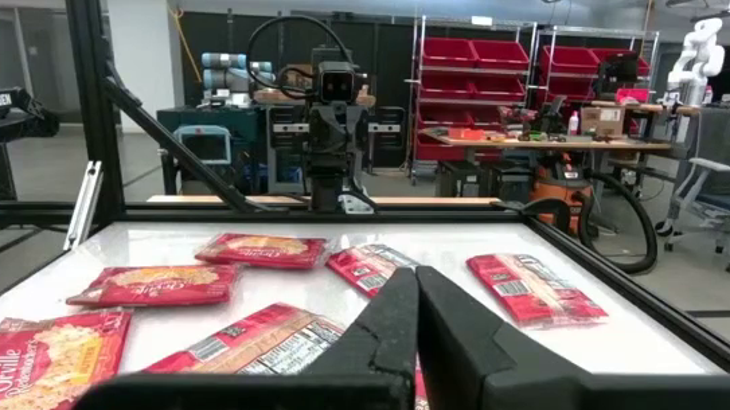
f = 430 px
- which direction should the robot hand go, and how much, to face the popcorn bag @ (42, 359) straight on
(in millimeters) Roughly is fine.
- Jog 280 mm to the left and 185 mm down.
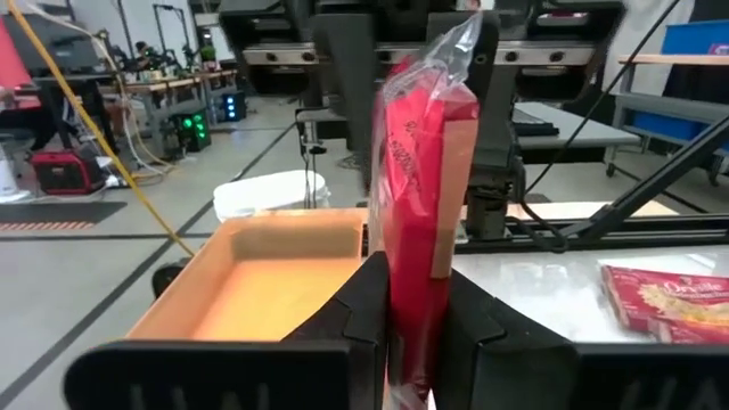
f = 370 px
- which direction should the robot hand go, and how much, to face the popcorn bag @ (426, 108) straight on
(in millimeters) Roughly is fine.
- Jog 1 mm to the right and 49 mm up.
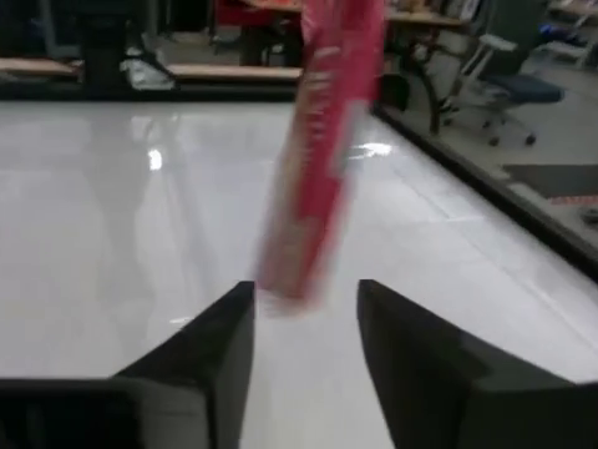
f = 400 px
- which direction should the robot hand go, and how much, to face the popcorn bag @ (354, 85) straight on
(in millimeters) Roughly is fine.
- Jog 17 mm to the right and 53 mm up.
